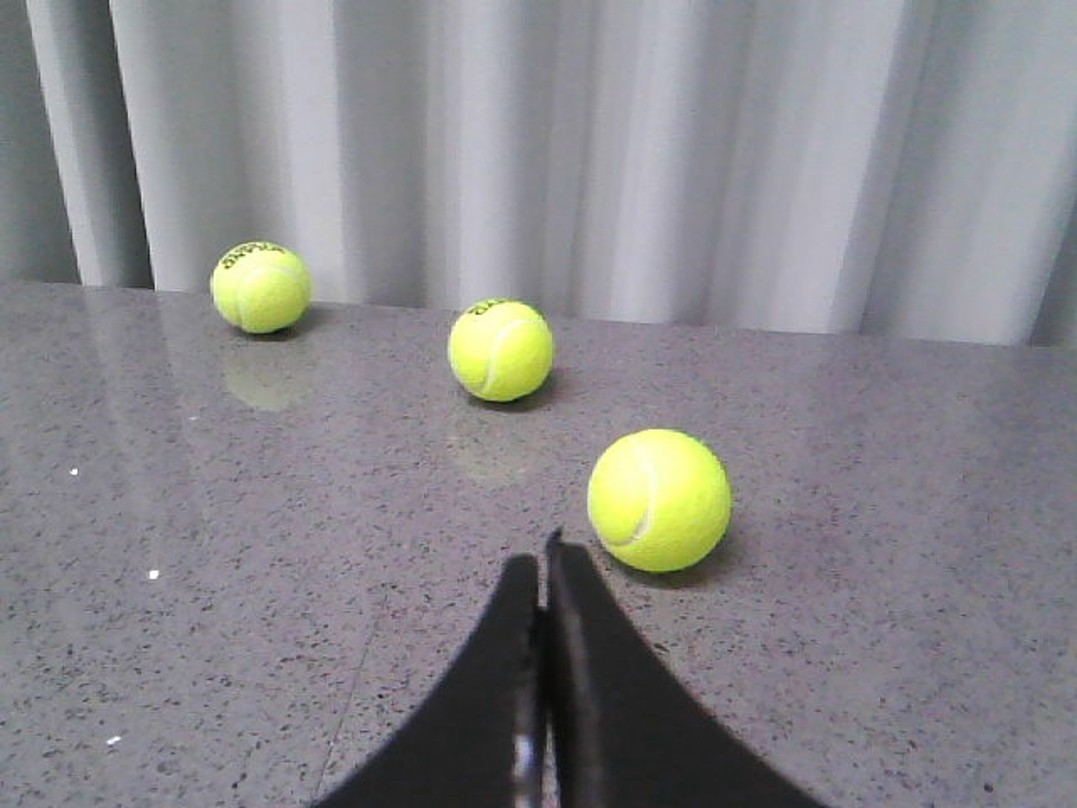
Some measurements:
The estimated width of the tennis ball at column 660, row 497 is 65 mm.
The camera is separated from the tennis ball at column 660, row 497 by 362 mm.
